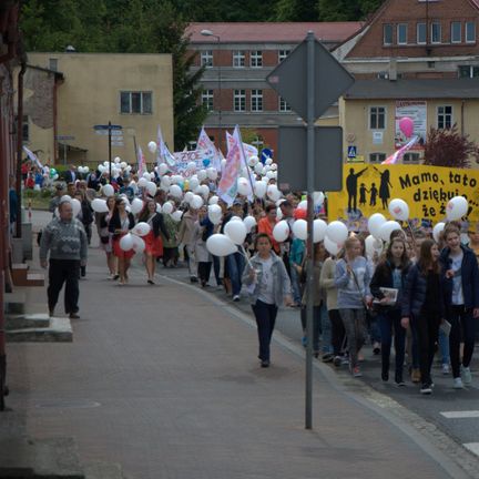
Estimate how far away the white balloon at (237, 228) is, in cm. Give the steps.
Edges: (225, 223), (244, 241)
Physical span: about 32.3 cm
Apparent span = sqrt((244 - 225)^2 + (241 - 223)^2) = 26 px
Focal length: about 1490 px
Depth = focal length * physical span / apparent span = 1490 * 32.3 / 26 = 1851.0 cm
